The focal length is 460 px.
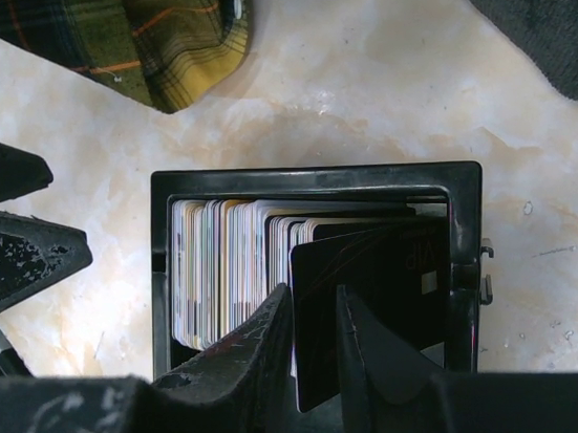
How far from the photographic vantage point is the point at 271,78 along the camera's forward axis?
0.242 m

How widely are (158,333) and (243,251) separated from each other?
53 millimetres

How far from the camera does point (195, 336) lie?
0.171 meters

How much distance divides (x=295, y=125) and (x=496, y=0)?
0.354ft

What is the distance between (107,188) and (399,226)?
20.6 cm

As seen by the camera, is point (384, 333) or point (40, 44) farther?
point (40, 44)

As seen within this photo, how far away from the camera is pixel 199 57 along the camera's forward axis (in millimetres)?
241

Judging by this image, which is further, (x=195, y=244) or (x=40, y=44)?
(x=40, y=44)

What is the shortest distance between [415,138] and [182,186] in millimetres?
111

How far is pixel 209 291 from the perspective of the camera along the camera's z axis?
16.7 cm

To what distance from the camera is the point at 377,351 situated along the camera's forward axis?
0.286ft

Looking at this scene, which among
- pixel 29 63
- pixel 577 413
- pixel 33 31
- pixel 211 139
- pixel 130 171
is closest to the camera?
pixel 577 413

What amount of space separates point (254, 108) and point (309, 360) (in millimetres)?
155

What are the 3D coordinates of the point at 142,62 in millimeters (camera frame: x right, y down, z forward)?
(-69, -73, 223)

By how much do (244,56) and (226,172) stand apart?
10.9 centimetres

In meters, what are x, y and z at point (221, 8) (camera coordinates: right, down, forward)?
(-0.034, -0.107, 0.240)

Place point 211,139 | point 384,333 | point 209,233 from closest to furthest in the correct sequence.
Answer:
point 384,333 → point 209,233 → point 211,139

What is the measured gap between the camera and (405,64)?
0.214m

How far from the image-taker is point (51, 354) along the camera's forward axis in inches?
12.23

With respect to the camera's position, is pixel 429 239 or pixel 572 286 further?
pixel 572 286

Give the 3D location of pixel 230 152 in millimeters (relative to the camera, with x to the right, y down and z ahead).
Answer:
(-32, -35, 253)

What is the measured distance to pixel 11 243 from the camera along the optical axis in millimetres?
131

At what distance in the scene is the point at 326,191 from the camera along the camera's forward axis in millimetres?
149
